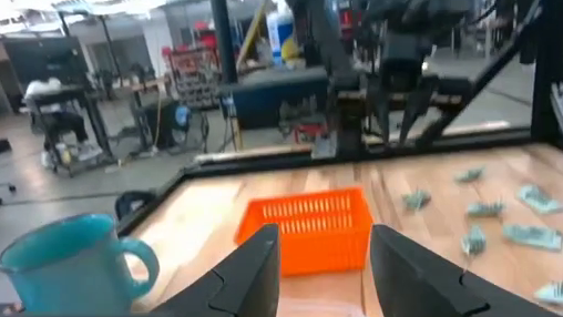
[request] Give the two-axis move, ignoring depth, that centers the gripper on the teal cup at pixel x=62, y=263.
A: 22.9 cm to the right / 13.6 cm down B: 22.9 cm to the left / 13.6 cm up C: 22.9 cm to the right / 13.6 cm up D: 22.9 cm to the left / 13.6 cm down
[reply] D
[request] i need the depth for the teal cup at pixel x=62, y=263
A: 33.7 cm B: 20.4 cm
[reply] A
[request] the orange basket at pixel x=324, y=218 less than 70 cm from the end effector fingertips
A: No B: Yes
[reply] B
